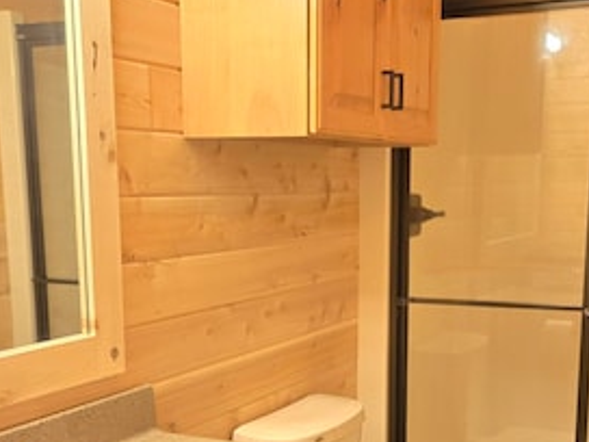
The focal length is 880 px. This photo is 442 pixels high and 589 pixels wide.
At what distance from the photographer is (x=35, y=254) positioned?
169cm

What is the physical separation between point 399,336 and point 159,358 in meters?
1.14

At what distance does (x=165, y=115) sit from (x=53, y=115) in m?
0.30

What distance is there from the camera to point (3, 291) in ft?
5.35

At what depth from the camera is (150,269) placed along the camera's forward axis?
190 cm

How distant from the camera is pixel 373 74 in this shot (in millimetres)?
2072

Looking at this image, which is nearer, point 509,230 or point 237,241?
point 237,241

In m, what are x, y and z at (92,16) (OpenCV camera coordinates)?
(-0.38, -0.38, 1.75)

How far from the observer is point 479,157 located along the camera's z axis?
2.99 metres

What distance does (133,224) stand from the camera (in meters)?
1.85

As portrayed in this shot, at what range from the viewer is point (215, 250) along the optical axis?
209cm

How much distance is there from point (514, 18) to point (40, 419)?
198 cm

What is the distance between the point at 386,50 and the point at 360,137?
8.9 inches

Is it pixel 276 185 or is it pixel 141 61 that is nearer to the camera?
pixel 141 61

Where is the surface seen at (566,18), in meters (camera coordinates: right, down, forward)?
(0.84, -0.62, 2.78)

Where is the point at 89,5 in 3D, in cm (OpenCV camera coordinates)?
(-38, -40, 174)

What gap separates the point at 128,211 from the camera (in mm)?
1844

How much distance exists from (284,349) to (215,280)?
0.39 meters

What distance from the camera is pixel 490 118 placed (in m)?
2.97

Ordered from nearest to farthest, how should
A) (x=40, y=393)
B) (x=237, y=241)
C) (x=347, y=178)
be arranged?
(x=40, y=393) → (x=237, y=241) → (x=347, y=178)

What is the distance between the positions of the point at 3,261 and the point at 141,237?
0.32 m

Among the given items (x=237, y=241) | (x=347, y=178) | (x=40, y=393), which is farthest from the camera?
(x=347, y=178)

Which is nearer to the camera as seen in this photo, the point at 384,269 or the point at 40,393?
the point at 40,393
